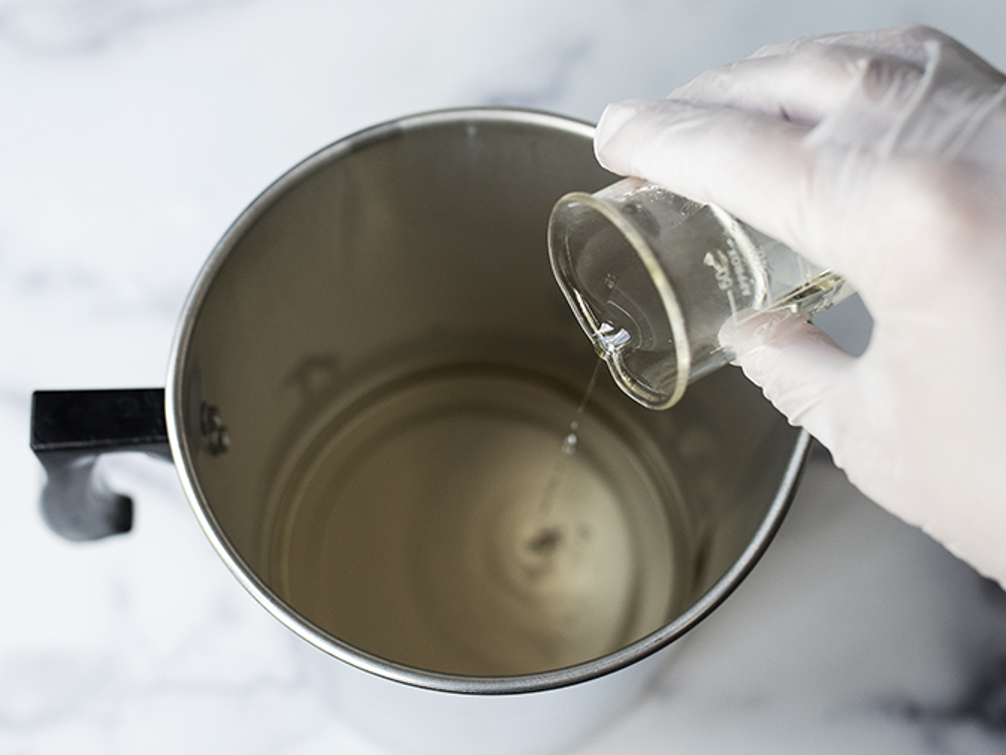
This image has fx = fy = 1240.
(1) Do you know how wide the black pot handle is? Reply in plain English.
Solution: Roughly 2.8 centimetres.
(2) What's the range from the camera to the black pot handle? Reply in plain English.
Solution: Its depth is about 24.9 centimetres.
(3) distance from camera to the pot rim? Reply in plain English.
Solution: Roughly 22.7 centimetres.
